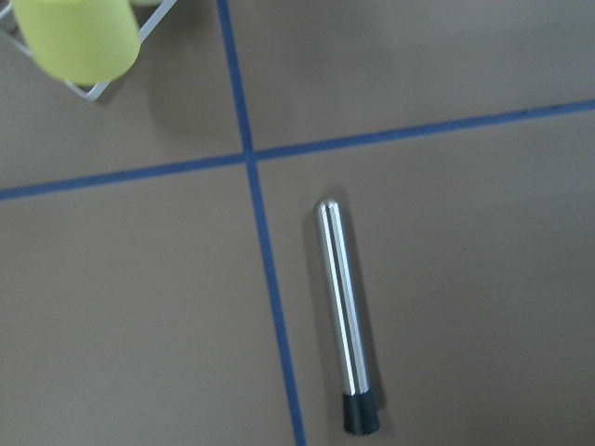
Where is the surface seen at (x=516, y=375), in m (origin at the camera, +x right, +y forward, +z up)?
(0.198, 0.391, -0.136)

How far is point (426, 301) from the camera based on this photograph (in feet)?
1.266

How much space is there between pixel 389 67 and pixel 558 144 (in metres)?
0.168

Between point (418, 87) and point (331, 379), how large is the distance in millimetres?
270

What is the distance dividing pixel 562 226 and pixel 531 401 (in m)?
0.162

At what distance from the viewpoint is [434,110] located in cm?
38.4

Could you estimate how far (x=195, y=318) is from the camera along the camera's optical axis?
0.378 m

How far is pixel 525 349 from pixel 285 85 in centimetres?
32.0

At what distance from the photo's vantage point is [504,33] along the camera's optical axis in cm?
38.6

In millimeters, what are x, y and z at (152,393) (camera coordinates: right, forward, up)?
(-127, 378, -147)

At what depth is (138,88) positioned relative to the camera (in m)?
0.373

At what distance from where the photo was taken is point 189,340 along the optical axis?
37.8 cm

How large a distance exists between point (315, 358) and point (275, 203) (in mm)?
142

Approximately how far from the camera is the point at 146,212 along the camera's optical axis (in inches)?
14.77

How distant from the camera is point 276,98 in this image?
0.378 meters

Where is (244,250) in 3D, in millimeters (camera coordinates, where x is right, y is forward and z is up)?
(-47, 379, -22)

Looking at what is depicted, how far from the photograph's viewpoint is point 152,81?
37.4cm

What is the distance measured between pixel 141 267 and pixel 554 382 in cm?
38.5
